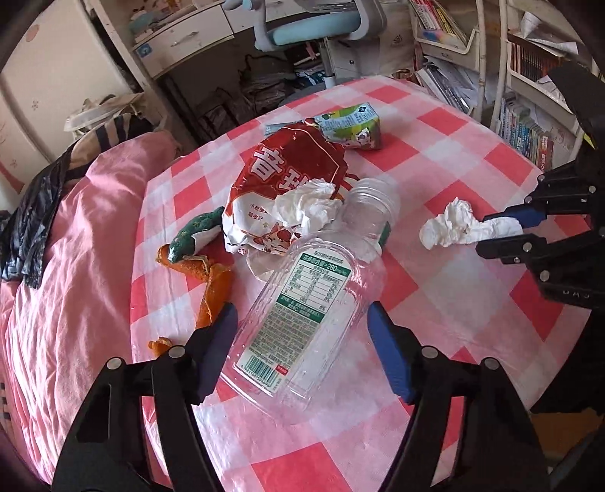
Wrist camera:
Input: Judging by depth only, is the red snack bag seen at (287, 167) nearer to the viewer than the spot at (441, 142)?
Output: Yes.
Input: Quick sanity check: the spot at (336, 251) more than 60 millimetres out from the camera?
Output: Yes.
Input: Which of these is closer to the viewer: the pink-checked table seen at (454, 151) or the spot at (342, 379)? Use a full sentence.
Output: Comparing how far the pink-checked table seen at (454, 151) and the spot at (342, 379) are from the camera, the nearer is the spot at (342, 379).
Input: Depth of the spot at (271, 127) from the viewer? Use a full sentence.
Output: From the look of it, the spot at (271, 127) is 232 millimetres from the camera.
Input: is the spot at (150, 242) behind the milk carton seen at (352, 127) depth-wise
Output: Yes.
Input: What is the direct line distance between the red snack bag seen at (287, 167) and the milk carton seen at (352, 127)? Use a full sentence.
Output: The segment joining the red snack bag seen at (287, 167) and the milk carton seen at (352, 127) has a length of 96 millimetres.
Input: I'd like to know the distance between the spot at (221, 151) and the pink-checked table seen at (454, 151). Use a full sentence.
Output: The pink-checked table seen at (454, 151) lies at a distance from the spot at (221, 151) of about 325 millimetres.
